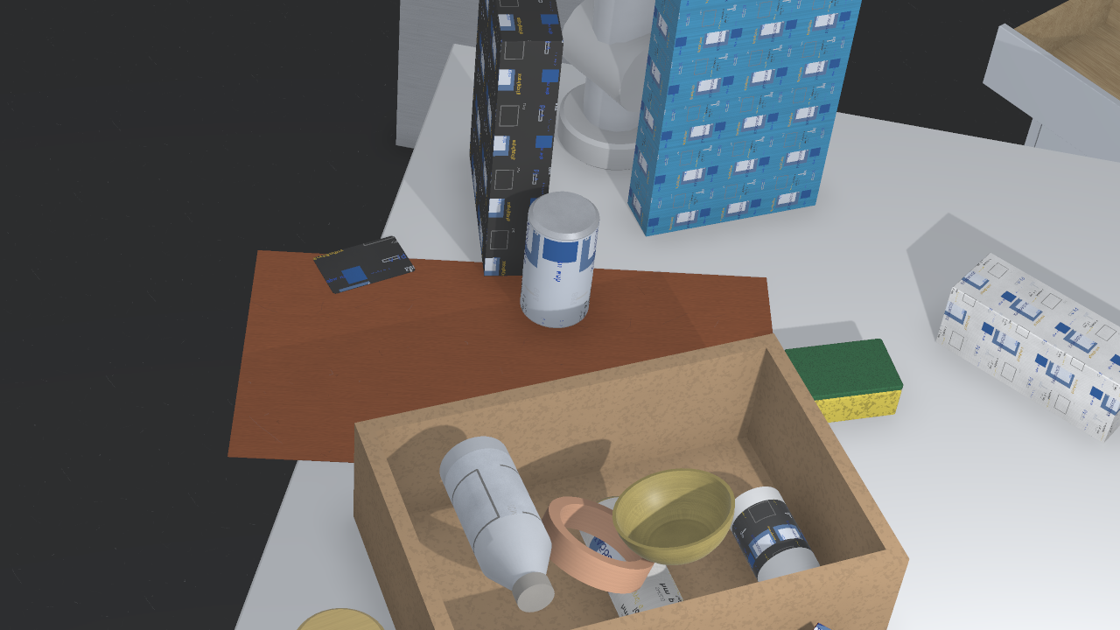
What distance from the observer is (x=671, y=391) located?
175.2 cm

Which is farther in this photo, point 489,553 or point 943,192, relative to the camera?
point 943,192

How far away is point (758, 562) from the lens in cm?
169.0

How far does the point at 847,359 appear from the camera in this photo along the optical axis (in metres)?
1.865

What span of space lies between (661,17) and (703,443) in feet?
1.298

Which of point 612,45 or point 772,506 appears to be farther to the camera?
point 612,45

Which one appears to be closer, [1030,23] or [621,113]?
[621,113]

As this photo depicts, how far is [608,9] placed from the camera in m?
1.981

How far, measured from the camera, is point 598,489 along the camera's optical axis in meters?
1.779

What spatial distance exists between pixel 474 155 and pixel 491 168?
0.163 m

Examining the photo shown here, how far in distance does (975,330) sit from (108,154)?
6.069ft

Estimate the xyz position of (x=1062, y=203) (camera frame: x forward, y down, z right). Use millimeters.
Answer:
(2111, -117, 525)

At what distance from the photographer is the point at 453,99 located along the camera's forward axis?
84.75 inches

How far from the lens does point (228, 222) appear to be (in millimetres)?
3244

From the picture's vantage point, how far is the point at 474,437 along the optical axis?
64.38 inches

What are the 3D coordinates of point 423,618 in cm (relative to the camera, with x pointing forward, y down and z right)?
(154.8, 23.2, -10.5)

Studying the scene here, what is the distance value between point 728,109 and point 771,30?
0.309ft

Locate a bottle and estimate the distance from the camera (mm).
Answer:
(500, 519), 1566 mm
